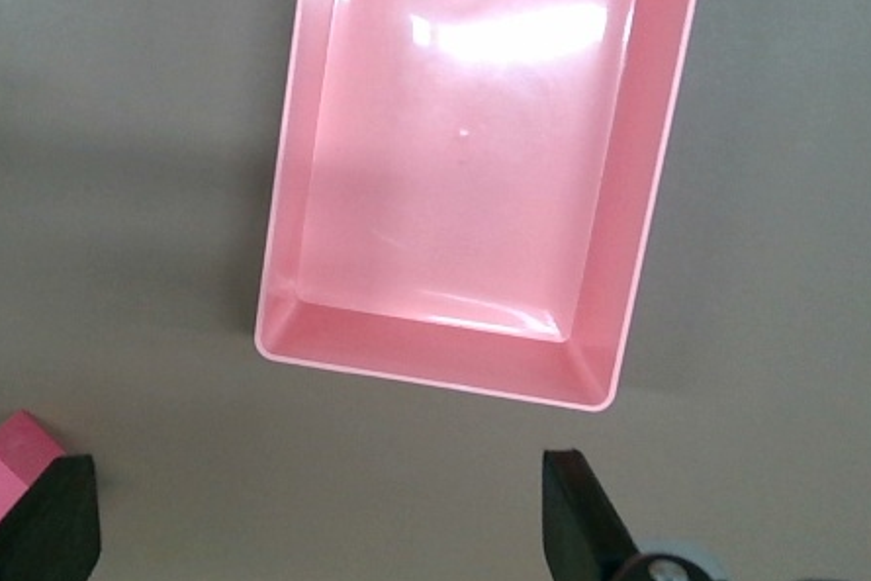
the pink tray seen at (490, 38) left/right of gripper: Right
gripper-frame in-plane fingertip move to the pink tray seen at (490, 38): Right: 0.104m, up: 0.123m
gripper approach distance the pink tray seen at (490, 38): 0.414m
